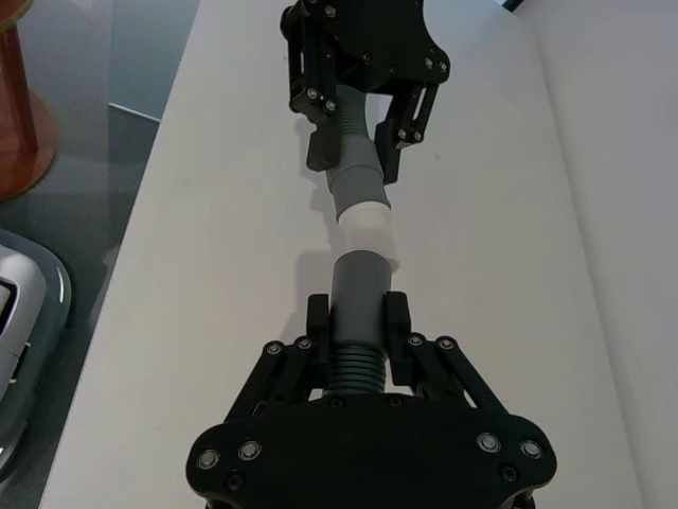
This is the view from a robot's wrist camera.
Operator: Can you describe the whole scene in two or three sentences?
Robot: Two black robotic grippers face each other above a white surface, each holding a grey tubular part with a white piece between them. To the left, a dark floor is visible with a reddish-brown round-based object and part of a silver and grey device.
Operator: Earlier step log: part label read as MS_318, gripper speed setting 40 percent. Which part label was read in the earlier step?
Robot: MS_318
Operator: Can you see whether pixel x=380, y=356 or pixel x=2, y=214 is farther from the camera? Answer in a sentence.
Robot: Checking pixel x=380, y=356 against pixel x=2, y=214, the farther from the camera turns out to be pixel x=2, y=214.
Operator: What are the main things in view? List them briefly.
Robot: Two black grippers, grey tubular parts, a white piece, a white surface, a reddish-brown round base, a silver-grey device
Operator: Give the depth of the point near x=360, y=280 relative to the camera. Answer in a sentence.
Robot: The camera's distance to the point near x=360, y=280 comes out to 17.5 cm.
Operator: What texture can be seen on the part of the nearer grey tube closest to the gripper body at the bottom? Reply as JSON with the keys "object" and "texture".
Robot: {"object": "nearer grey tube", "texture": "ribbed rings"}
